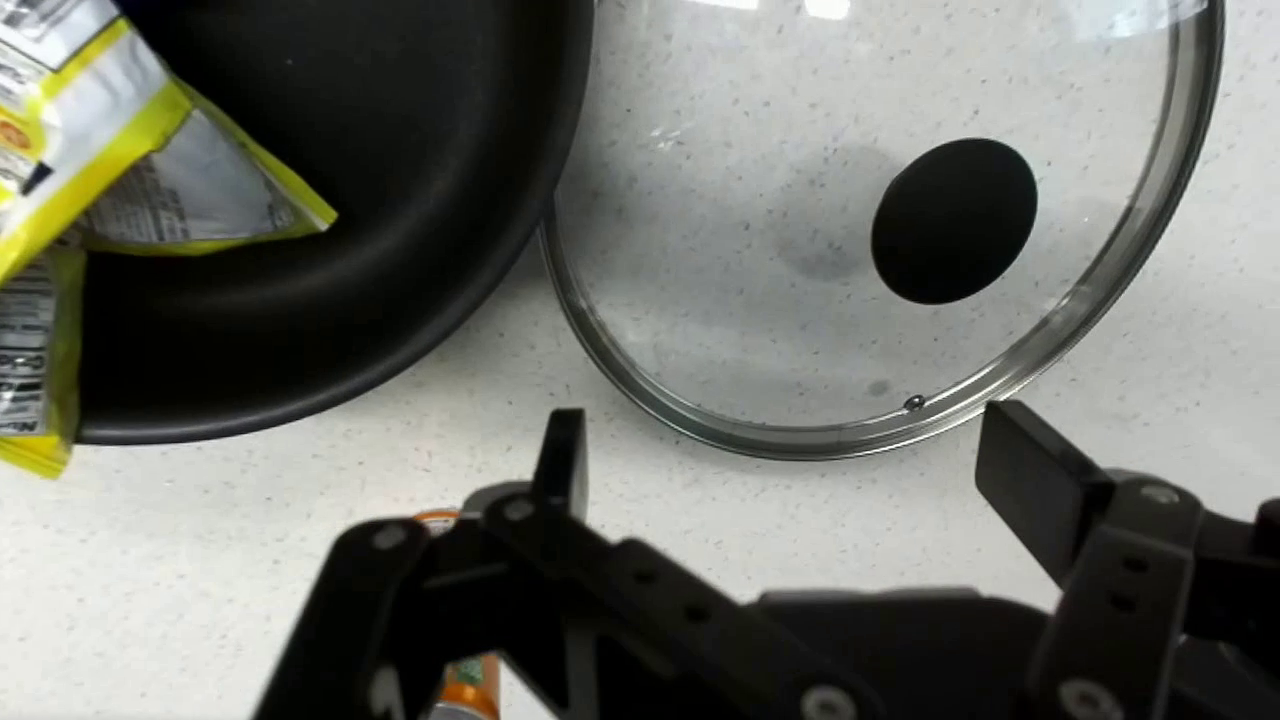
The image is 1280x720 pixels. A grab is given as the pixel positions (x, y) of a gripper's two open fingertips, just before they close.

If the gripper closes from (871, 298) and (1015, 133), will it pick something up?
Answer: Yes

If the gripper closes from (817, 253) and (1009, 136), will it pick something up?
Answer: Yes

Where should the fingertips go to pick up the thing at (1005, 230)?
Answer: [[846, 286], [987, 99]]

